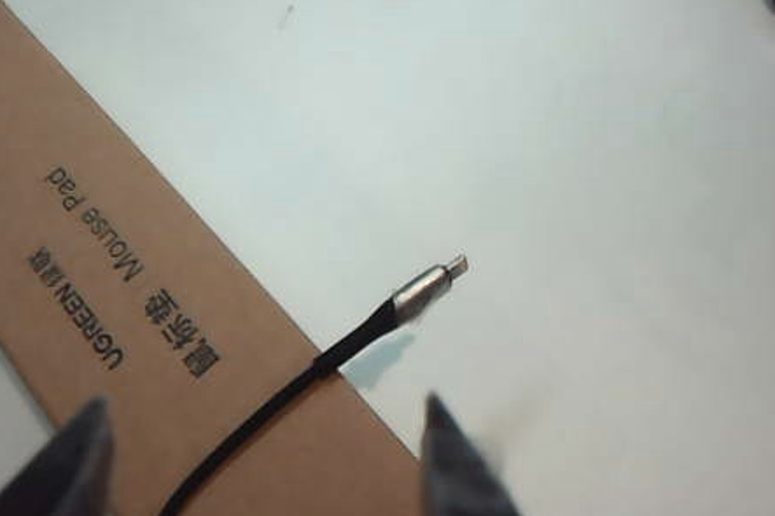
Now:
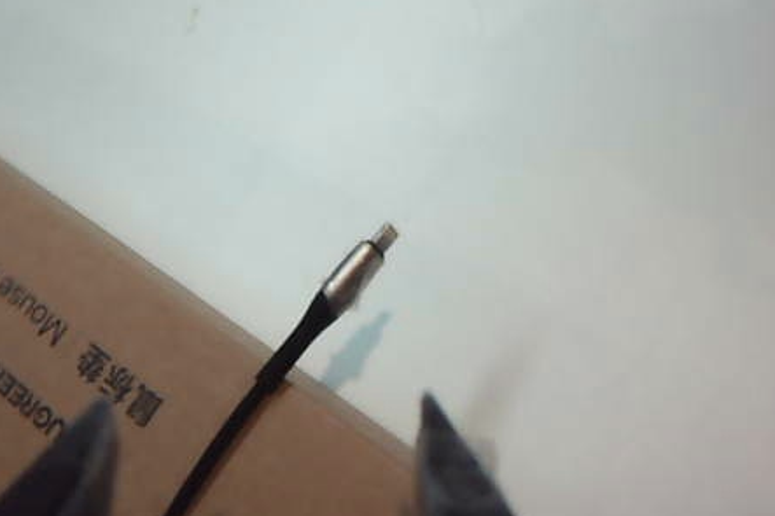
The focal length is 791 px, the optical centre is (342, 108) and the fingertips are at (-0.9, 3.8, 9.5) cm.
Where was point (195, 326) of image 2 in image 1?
[263, 299]
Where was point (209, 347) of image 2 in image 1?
[273, 323]
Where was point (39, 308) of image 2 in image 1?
[118, 244]
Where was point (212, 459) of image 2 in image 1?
[256, 423]
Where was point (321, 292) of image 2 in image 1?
[390, 301]
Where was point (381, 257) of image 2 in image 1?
[449, 284]
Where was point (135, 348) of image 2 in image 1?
[203, 305]
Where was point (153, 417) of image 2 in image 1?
[207, 370]
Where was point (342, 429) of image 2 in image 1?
[380, 426]
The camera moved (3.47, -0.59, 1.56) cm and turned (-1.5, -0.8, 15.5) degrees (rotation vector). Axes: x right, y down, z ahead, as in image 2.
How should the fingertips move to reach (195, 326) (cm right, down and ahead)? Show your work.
Match in image 1: (263, 299)
Lens distortion: small
Corrected for the turn = (263, 299) rotated by (1.5, 0.8, -15.5) degrees = (325, 290)
Parallax in x = 325 − 195 = 130 px
Pixels from centre = 325 − 342 = -17 px
Depth = (focal length × move right − pixels from centre × move ahead) ÷ parallax = (791 × 3.47 − (-17) × 1.56) ÷ 130 = (2744.77 − (-26.52)) ÷ 130 = 2771.29 ÷ 130 = 21.3 cm
Right of the camera = (x − centre x) × depth ÷ focal length = (195 − 342) × 21.3 ÷ 791 = -4.0 cm
Down from the camera = (y − centre y) × depth ÷ focal length = (326 − 108) × 21.3 ÷ 791 = 5.9 cm
From the fingertips = (right, down, depth) − fingertips = (-4.0, 5.9, 21.3) − (-0.9, 3.8, 9.5) = (-3.1, 2.1, 11.8) cm
Between the fingers? no
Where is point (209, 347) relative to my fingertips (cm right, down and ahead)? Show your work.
Match in image 1: (273, 323)
Lens distortion: small
Corrected for the turn = (273, 323) rotated by (1.5, 0.8, -15.5) degrees = (341, 310)
Parallax in x = 341 − 209 = 132 px
Pixels from centre = 341 − 342 = -1 px
Depth = (focal length × move right − pixels from centre × move ahead) ÷ parallax = (791 × 3.47 − (-1) × 1.56) ÷ 132 = (2744.77 − (-1.56)) ÷ 132 = 2746.33 ÷ 132 = 20.8 cm
Right of the camera = (x − centre x) × depth ÷ focal length = (209 − 342) × 20.8 ÷ 791 = -3.5 cm
Down from the camera = (y − centre y) × depth ÷ focal length = (347 − 108) × 20.8 ÷ 791 = 6.3 cm
From the fingertips = (right, down, depth) − fingertips = (-3.5, 6.3, 20.8) − (-0.9, 3.8, 9.5) = (-2.6, 2.5, 11.3) cm
Between the fingers? no
